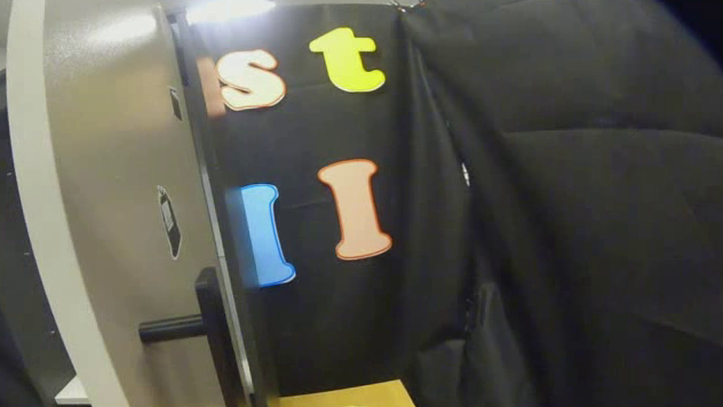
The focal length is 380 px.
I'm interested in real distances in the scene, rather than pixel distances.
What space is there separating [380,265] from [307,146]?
1.400 feet

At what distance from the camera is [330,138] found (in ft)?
3.356

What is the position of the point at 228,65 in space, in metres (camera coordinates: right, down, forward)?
(-0.336, -0.471, 0.947)

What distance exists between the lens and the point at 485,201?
0.967 m

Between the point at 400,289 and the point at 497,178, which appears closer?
the point at 497,178

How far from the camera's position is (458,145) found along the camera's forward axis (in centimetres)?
103.3

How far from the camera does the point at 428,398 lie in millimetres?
1017

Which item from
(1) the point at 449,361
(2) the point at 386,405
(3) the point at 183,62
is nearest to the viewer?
(3) the point at 183,62

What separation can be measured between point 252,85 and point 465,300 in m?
0.913

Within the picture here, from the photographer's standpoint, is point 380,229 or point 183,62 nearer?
point 183,62

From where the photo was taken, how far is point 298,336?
95.4 cm

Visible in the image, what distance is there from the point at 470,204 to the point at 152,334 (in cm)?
100.3

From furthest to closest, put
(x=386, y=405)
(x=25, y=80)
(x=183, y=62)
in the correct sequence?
(x=386, y=405) > (x=183, y=62) > (x=25, y=80)

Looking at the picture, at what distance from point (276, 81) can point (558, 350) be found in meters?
1.066

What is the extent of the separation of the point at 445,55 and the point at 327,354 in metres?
1.063

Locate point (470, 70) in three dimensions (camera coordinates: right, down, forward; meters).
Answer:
(0.321, -0.424, 0.919)

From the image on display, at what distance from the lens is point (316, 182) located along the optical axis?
3.279 feet

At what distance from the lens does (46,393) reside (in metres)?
0.323

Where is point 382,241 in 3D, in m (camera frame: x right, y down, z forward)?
(0.061, 0.121, 1.043)

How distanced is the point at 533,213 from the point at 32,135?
0.895 meters

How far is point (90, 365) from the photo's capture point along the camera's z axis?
75 mm

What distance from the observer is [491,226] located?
3.143ft

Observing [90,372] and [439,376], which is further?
[439,376]
